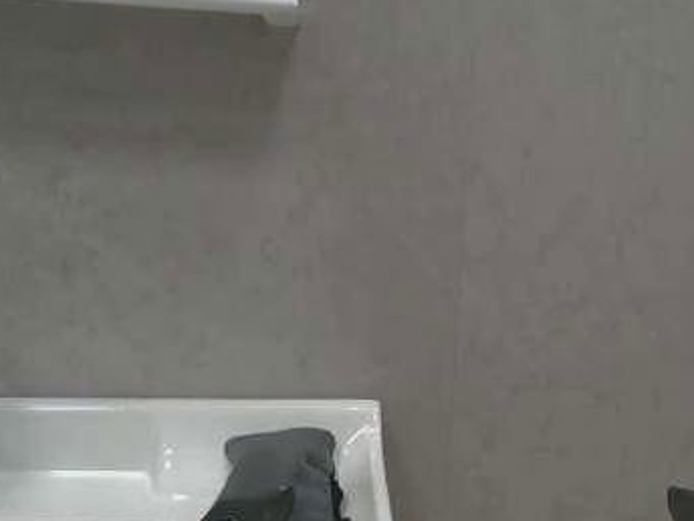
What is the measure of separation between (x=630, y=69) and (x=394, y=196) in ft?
0.867

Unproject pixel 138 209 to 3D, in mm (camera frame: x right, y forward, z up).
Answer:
(-194, 778, 47)

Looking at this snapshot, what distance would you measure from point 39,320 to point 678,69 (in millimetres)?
672

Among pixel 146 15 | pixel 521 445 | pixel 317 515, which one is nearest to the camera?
pixel 317 515

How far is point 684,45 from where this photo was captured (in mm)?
761

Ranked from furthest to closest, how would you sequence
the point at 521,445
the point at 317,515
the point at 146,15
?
the point at 521,445
the point at 146,15
the point at 317,515

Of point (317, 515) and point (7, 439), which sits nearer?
point (317, 515)

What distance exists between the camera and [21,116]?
75.9 centimetres

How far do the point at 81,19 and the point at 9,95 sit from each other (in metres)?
0.095

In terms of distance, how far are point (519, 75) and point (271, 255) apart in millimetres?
298

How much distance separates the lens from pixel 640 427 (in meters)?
0.839

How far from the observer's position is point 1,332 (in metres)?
0.798

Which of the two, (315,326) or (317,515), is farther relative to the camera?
(315,326)

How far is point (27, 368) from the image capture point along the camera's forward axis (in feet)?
2.643

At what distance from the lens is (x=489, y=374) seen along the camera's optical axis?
825mm

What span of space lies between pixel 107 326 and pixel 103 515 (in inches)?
7.15

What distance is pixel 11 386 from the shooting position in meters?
0.809

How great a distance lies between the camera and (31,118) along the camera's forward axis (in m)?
0.759

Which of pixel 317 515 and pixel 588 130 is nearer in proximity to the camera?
pixel 317 515

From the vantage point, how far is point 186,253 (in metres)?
0.788

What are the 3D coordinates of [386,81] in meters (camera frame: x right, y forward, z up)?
(0.039, 0.763, 0.168)

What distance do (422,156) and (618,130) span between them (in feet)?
0.653

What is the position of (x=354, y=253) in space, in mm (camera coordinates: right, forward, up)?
(8, 794, 6)
